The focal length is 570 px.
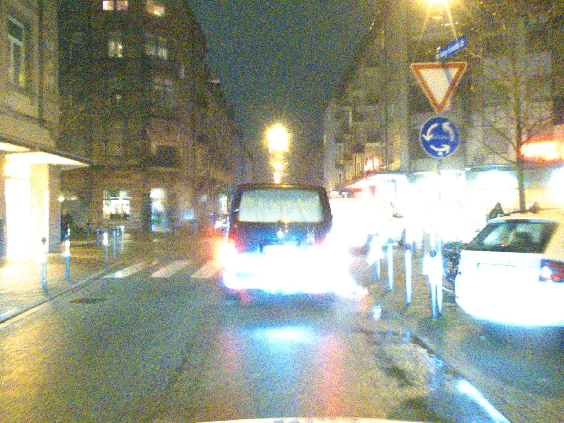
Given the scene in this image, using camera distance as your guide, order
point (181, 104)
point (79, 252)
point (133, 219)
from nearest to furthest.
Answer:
point (79, 252) → point (133, 219) → point (181, 104)

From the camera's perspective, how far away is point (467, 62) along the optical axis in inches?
327

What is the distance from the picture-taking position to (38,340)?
267 inches

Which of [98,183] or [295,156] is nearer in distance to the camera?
[295,156]

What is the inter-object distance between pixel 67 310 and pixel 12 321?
1014mm

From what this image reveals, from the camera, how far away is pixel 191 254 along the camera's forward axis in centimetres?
1963

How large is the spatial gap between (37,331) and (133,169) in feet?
117

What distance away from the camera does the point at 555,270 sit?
6109 mm

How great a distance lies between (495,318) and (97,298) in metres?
6.61

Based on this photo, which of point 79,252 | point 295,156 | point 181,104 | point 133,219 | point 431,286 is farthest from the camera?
point 181,104

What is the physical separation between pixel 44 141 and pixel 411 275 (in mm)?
14613

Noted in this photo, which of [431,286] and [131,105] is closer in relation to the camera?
[431,286]

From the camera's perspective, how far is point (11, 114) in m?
16.7

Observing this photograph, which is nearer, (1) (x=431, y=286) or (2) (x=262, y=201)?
(1) (x=431, y=286)

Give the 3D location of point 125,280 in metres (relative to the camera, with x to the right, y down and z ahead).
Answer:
(-3.32, 1.39, 12.09)

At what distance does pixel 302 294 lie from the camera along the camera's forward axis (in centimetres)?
871

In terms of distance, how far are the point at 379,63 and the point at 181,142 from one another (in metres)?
39.1

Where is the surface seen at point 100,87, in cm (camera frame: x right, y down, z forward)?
(-1336, -867, 4191)

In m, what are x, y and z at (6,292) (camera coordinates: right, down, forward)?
(-4.97, 1.38, 10.30)

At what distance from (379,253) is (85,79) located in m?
27.0

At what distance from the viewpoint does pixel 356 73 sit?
836 cm

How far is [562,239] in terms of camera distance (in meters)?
6.23

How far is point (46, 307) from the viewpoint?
8854 mm
